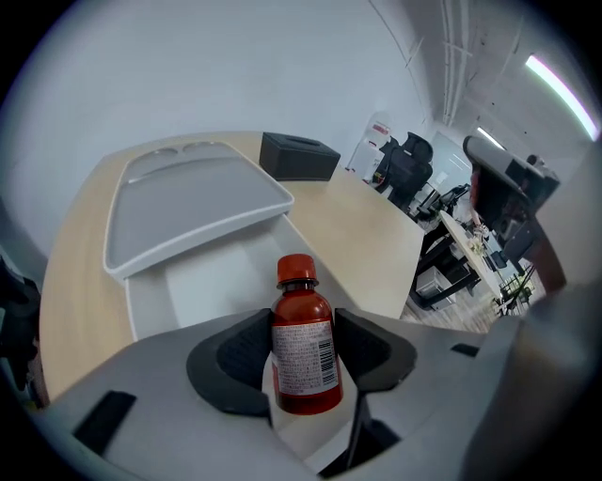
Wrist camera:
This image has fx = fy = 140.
Prompt: Point to the small red bottle.
Response: column 304, row 338

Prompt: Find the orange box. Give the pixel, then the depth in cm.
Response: Not in frame

